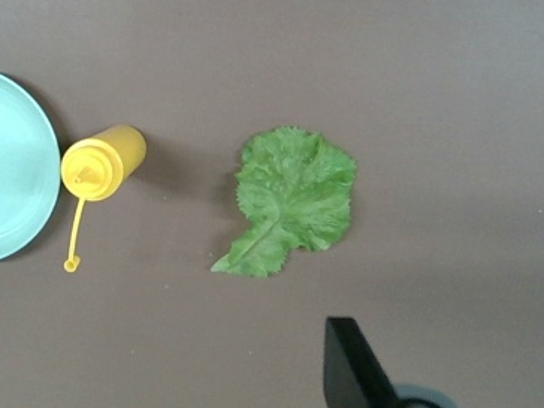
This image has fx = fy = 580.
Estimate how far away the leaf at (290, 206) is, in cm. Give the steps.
Real size ~ 14.2 cm
Opposite edges: (273, 273), (310, 132)
Size in the image = sqrt((310 - 273)**2 + (273 - 132)**2) = 146 px
Distance from the camera = focal length * real size / size in the image = 580 * 14.2 / 146 = 56.4 cm
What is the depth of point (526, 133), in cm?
54.5
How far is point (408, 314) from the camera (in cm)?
56.9
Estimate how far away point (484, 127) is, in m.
0.548
